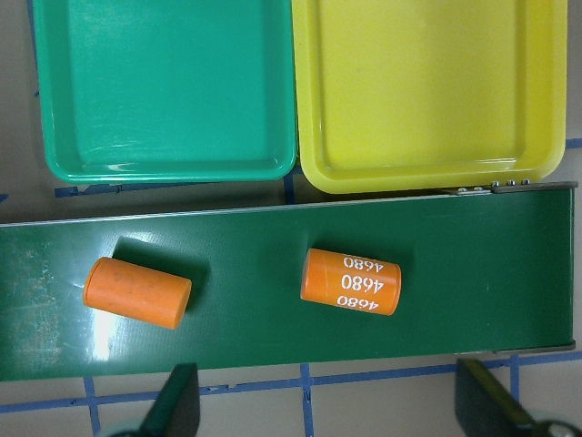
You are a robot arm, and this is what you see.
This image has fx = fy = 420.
The plain orange cylinder at x=120, y=287 is to the right of the end effector, true? Yes or no? no
In gripper-forward terms, how far away is the plain orange cylinder at x=120, y=287 from the tips? Reply in plain English. Approximately 0.211 m.
